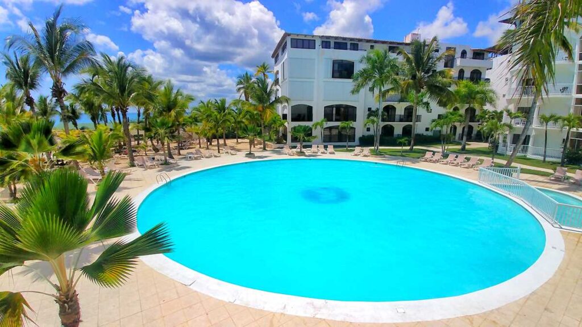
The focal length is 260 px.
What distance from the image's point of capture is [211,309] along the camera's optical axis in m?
5.02

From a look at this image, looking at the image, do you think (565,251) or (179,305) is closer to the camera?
(179,305)

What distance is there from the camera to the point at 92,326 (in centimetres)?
458

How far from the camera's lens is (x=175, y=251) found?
8.13 m

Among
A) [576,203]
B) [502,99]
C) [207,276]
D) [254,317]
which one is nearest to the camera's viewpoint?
[254,317]

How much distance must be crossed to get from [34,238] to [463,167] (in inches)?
844

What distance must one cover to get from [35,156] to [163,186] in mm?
7288

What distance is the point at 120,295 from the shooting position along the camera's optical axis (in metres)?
5.36

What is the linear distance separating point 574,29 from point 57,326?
66.1ft

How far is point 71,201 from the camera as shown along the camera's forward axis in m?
3.15

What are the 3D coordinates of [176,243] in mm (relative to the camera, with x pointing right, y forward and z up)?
(-3740, 8633, -2608)

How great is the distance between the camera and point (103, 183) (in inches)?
142

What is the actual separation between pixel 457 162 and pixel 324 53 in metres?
17.8

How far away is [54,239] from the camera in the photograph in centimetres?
265

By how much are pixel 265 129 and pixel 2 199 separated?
26.8 m

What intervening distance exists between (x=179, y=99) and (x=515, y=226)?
857 inches

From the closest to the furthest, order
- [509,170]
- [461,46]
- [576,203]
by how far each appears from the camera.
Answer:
[576,203], [509,170], [461,46]

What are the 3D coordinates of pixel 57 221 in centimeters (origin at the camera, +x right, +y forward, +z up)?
(-235, 266, -58)

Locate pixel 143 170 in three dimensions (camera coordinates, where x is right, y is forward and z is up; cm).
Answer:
(-965, 1730, -46)

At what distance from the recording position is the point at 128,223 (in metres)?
3.64

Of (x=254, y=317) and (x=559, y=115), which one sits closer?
(x=254, y=317)

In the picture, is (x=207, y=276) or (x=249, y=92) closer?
(x=207, y=276)

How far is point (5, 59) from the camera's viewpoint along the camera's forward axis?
51.4 ft
